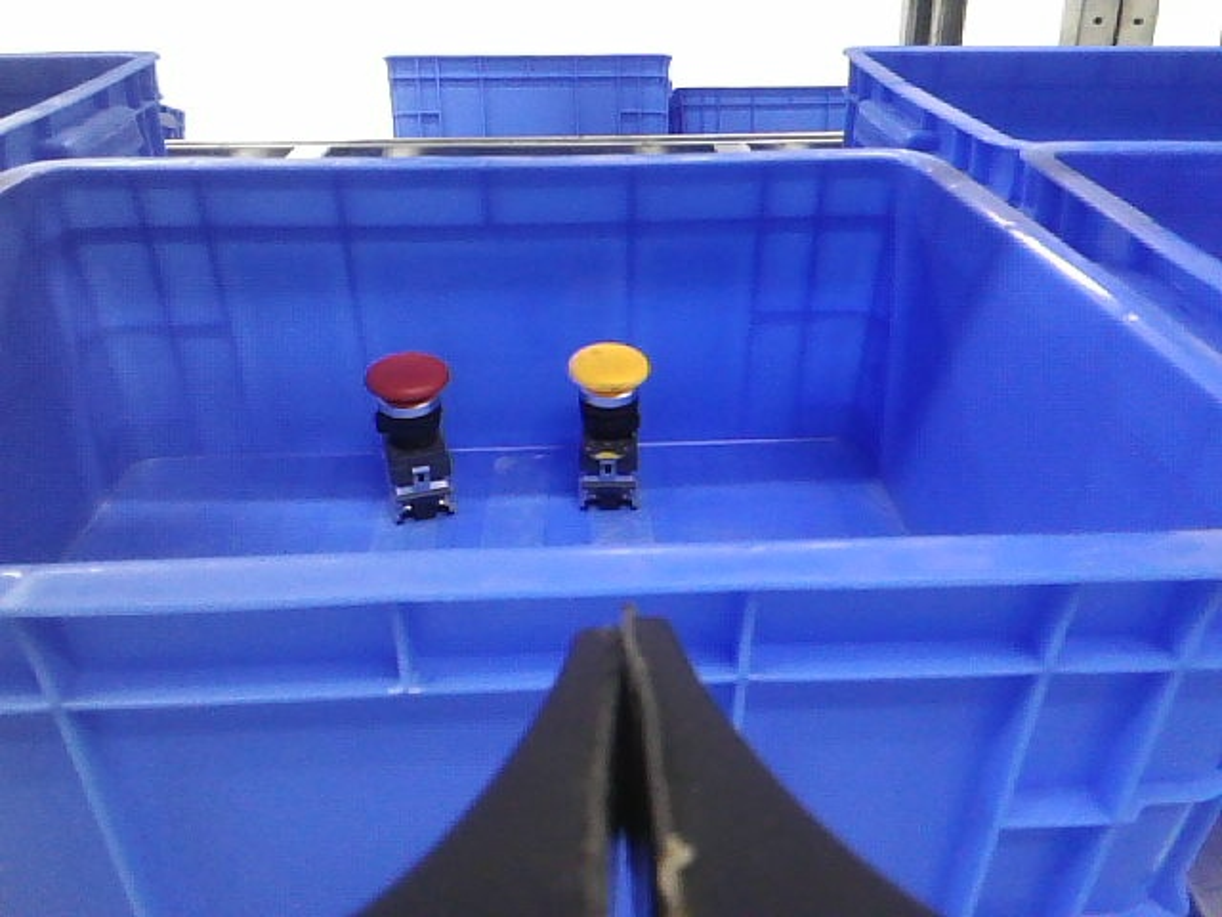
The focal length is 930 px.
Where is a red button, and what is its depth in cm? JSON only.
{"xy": [405, 381], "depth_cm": 39.3}
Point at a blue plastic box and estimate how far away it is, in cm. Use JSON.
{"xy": [604, 94], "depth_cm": 100.3}
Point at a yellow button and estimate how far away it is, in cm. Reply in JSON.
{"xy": [608, 367], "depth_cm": 40.1}
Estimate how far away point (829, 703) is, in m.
0.187
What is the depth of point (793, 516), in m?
0.420
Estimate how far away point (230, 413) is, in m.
0.445
